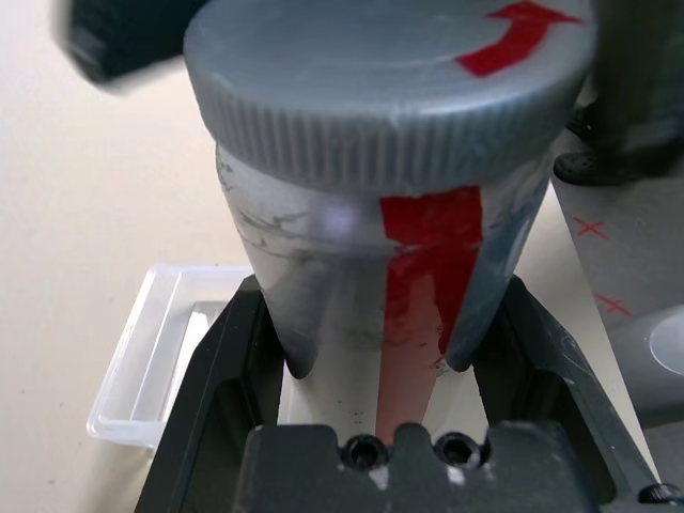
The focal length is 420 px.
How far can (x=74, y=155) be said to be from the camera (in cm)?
31.9

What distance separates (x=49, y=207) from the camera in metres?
0.28

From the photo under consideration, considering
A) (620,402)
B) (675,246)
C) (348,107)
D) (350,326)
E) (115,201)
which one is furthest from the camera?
(675,246)

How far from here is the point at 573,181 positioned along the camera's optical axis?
4.372ft

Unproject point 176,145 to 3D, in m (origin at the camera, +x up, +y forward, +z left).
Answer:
(0.087, 0.326, 0.128)

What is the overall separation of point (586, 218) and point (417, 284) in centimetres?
140.7

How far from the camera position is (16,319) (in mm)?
231

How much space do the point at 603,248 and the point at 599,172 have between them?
0.28 metres

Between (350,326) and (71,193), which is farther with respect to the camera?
(71,193)

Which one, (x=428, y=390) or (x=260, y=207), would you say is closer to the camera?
(x=260, y=207)

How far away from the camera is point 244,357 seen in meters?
0.08

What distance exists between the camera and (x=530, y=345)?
80mm

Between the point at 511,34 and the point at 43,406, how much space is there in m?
0.25

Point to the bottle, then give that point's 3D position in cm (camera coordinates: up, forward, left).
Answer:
(342, 251), at (0.1, 5.7, 0.0)

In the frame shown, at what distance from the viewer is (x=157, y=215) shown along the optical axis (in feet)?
0.92

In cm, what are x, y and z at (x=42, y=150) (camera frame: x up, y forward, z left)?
(8.4, 32.2, 23.1)

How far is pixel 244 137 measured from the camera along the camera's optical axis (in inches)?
1.99

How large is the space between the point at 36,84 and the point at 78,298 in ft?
0.86
